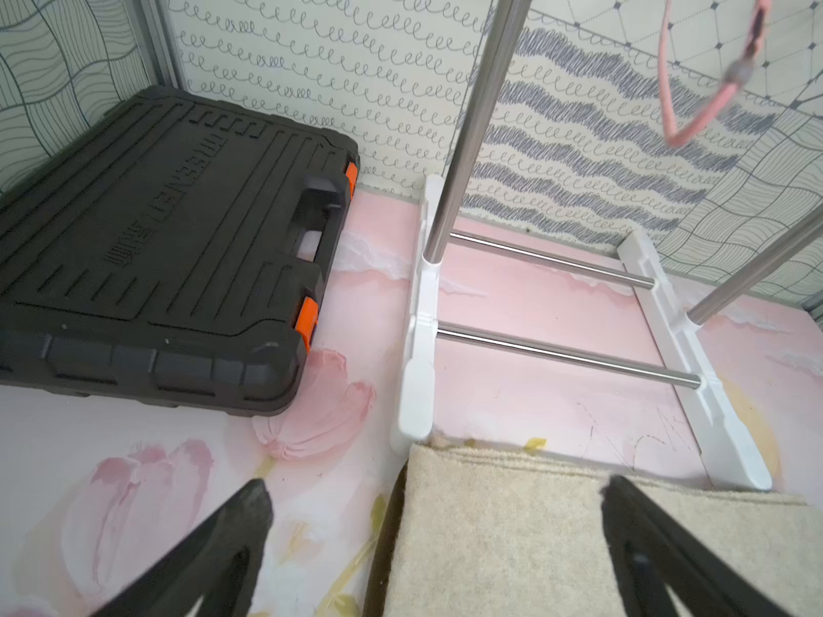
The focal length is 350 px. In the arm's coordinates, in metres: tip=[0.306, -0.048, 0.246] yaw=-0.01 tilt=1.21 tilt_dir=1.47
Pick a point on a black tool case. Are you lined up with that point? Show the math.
Black tool case: pixel (132, 284)
Where the gripper would land if it went straight down: (365, 583)
Offset right in the picture ≈ -0.216 m
Offset up in the picture ≈ 0.170 m
Picture right, in the arm's axes = (cos(yaw), sin(yaw)) = (cos(-0.01), sin(-0.01)) = (1.000, -0.010)
Picture up, in the arm's axes = (-sin(yaw), cos(yaw)) = (0.010, 1.000)
Move = offset right * picture right + offset up * picture up = -0.216 * (1.000, -0.010) + 0.170 * (0.010, 1.000) = (-0.214, 0.172) m
New position = tip + move = (0.306, -0.048) + (-0.214, 0.172) = (0.092, 0.124) m
Length of the move = sqrt((-0.214)^2 + 0.172^2) = 0.275 m
Lined up (within 0.02 m)? 0.275 >= 0.02, so no
